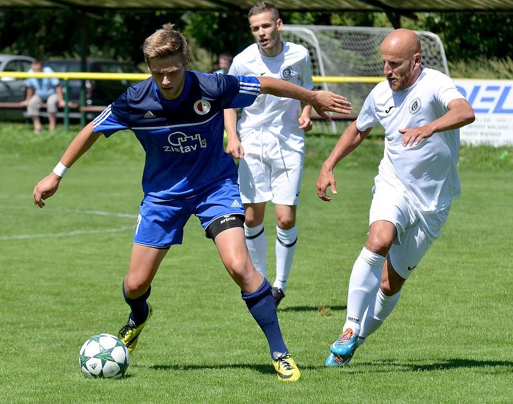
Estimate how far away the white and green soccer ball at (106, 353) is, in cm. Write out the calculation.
Edge pixels: (78, 355), (129, 355)
Real span: about 30.2 cm
Span in pixels = 129 - 78 = 51 px
Focal length: about 1840 px
Depth = focal length * real span / span in pixels = 1840 * 30.2 / 51 = 1089.6 cm
